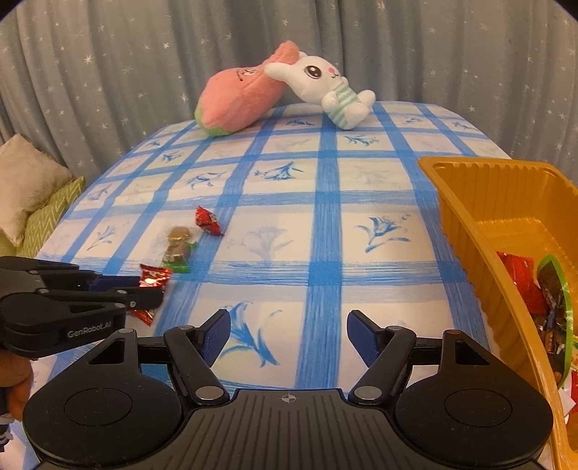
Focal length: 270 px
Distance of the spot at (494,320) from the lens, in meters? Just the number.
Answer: 0.144
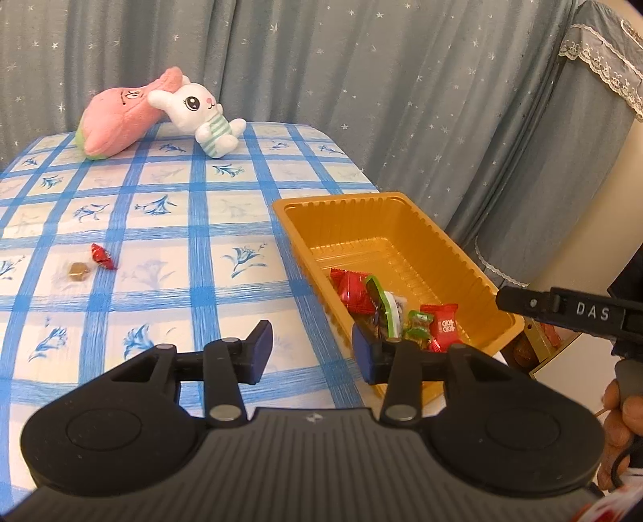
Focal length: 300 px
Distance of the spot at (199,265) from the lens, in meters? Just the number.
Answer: 0.334
